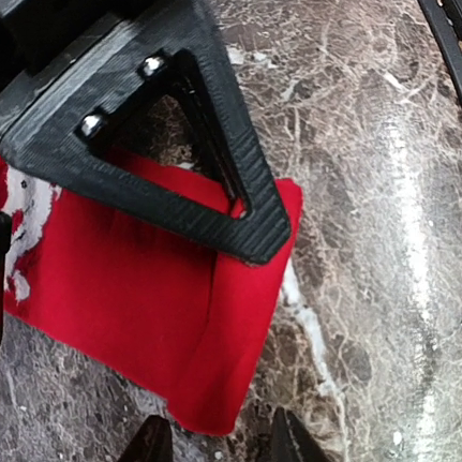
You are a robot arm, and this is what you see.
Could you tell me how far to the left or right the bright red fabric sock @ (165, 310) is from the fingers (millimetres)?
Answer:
19 millimetres left
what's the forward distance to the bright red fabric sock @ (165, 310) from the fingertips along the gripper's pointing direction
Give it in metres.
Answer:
0.045 metres
